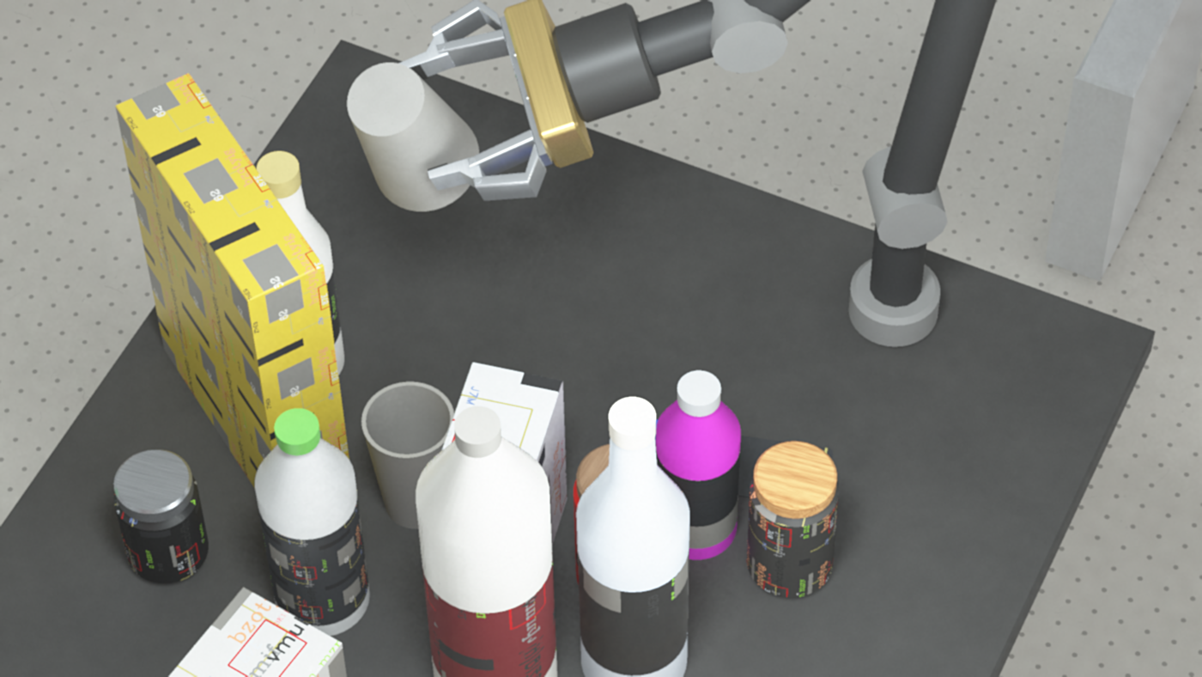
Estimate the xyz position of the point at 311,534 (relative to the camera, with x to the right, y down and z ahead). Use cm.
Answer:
(-20.0, 13.5, 223.7)

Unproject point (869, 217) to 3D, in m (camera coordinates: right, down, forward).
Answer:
(0.312, -0.140, 3.776)

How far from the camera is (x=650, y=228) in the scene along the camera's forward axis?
256.5 centimetres

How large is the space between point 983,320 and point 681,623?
0.407m

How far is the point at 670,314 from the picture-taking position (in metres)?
2.514

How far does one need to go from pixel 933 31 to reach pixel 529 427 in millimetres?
393

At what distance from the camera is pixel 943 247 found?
3.748 metres

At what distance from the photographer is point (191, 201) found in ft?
7.270

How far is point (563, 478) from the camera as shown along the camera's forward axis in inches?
93.68

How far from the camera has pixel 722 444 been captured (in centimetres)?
228.2

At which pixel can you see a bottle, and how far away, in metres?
[702, 460], 2.281 metres

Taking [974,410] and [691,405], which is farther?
[974,410]

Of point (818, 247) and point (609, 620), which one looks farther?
point (818, 247)

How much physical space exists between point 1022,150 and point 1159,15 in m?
0.355

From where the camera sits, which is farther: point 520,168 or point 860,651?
point 520,168

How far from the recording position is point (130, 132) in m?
2.265

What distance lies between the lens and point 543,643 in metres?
2.242

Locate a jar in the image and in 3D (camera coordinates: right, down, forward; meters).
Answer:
[160, 516], at (-0.312, 0.126, 2.302)

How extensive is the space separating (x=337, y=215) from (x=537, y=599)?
50.3 cm
